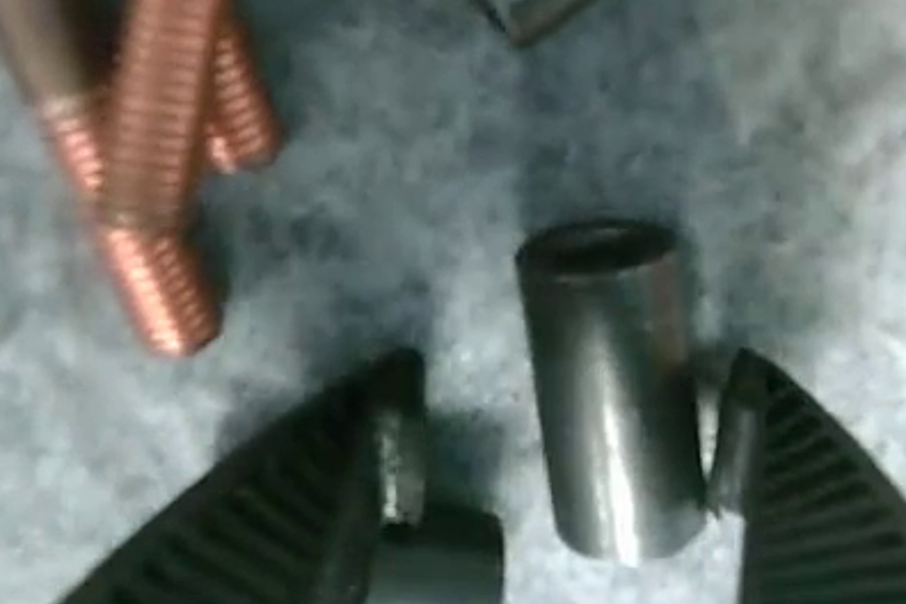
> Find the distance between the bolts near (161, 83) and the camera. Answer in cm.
9.3cm
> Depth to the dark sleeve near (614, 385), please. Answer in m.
0.109m
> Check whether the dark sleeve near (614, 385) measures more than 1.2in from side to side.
No
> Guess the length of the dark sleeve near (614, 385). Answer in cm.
3.8cm
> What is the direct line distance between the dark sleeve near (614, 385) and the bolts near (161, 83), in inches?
2.2in
